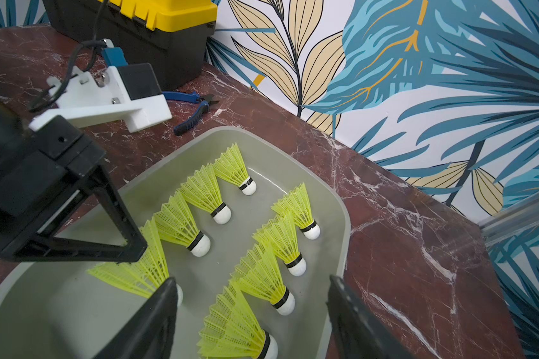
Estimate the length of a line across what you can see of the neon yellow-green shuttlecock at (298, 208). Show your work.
True span ≈ 7.9 cm
Edges: (287, 194), (318, 236)
Span in the image = √((318 - 287)² + (236 - 194)²) = 52 px
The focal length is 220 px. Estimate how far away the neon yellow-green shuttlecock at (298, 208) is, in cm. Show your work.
Depth = focal length · true span / span in the image = 220 · 7.9 / 52 = 33.4 cm
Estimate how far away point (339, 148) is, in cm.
54.3
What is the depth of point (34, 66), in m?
0.414
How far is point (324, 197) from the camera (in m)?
0.348
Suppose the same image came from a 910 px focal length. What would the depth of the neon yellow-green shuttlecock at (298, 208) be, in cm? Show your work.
Depth = focal length · true span / span in the image = 910 · 7.9 / 52 = 138.2 cm
